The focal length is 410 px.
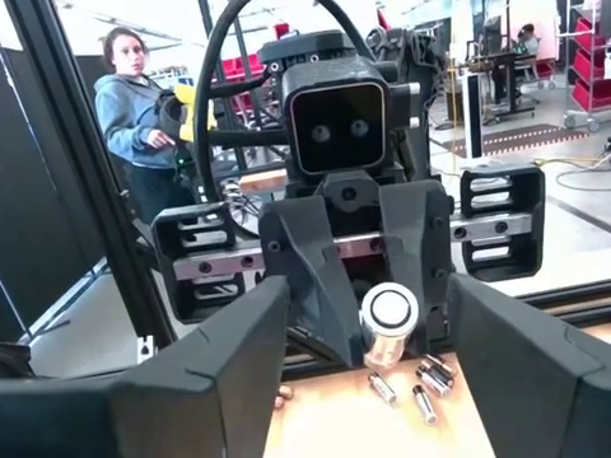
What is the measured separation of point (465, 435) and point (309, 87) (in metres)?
0.414

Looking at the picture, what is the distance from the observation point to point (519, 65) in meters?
5.083

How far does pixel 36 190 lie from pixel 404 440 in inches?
128.10

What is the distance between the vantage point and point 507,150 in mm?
4582

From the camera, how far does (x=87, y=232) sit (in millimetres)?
3489

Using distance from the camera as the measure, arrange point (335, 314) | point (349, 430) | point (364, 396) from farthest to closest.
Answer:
1. point (364, 396)
2. point (349, 430)
3. point (335, 314)

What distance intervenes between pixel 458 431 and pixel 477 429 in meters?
0.021

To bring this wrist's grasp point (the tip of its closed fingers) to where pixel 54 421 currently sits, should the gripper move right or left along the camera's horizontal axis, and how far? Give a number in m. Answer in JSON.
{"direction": "left", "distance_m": 0.038}

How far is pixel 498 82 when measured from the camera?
203.82 inches

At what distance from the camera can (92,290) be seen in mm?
3344

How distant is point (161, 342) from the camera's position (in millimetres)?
554

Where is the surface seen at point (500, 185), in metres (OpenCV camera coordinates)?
(0.096, -0.022, 0.197)

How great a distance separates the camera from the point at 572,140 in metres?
4.493

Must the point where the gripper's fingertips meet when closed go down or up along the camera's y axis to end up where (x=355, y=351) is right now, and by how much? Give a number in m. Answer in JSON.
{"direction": "down", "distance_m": 0.022}

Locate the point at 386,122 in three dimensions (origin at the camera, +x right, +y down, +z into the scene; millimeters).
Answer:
(39, -50, 194)

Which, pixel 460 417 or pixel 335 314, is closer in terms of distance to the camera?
pixel 335 314

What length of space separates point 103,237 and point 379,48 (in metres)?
0.384

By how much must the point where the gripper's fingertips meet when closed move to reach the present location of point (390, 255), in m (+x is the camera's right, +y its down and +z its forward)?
(0.015, -0.008, 0.047)

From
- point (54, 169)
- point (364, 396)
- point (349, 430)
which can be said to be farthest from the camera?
point (54, 169)

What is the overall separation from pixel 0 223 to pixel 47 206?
42.2 cm

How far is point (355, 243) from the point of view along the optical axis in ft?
0.625

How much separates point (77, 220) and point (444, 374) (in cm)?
348.2

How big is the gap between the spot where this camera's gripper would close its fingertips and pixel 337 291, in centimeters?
3.9

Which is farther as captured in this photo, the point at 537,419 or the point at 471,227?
the point at 471,227

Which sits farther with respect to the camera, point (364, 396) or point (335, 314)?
point (364, 396)

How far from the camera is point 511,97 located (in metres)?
5.176

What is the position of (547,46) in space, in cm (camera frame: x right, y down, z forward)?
(302.6, -227.8, 492.8)
